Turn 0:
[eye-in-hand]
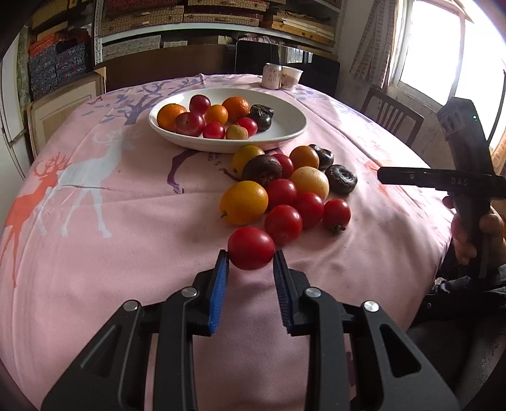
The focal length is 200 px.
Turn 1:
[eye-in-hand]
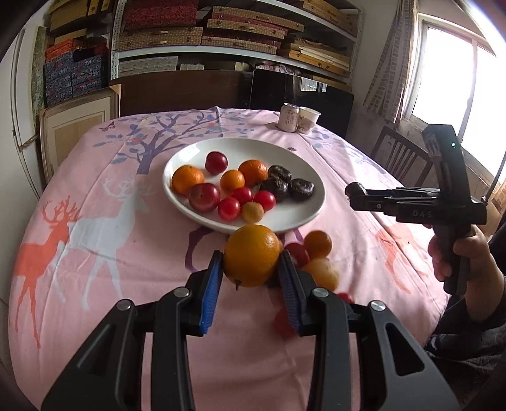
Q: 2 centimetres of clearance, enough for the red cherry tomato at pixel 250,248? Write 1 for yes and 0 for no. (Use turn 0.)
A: 0
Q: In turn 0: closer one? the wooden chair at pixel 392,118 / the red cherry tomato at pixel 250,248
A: The red cherry tomato.
